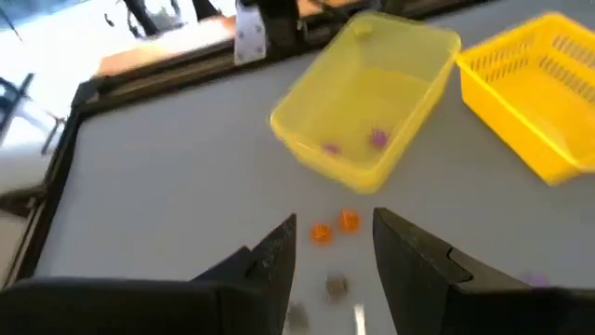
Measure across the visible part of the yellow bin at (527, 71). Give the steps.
Actual size ~ 14.2 cm
Edge pixels: (526, 22), (526, 162)
Size in pixels = 162 - 22 = 140 px
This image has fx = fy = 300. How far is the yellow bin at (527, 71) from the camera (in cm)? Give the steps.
Depth = focal length * actual size / size in pixels = 300 * 14.2 / 140 = 30.4 cm
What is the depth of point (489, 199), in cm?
27.8
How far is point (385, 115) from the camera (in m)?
0.35
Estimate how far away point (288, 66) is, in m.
0.43
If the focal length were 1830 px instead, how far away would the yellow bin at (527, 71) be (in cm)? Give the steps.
Depth = focal length * actual size / size in pixels = 1830 * 14.2 / 140 = 185.6 cm
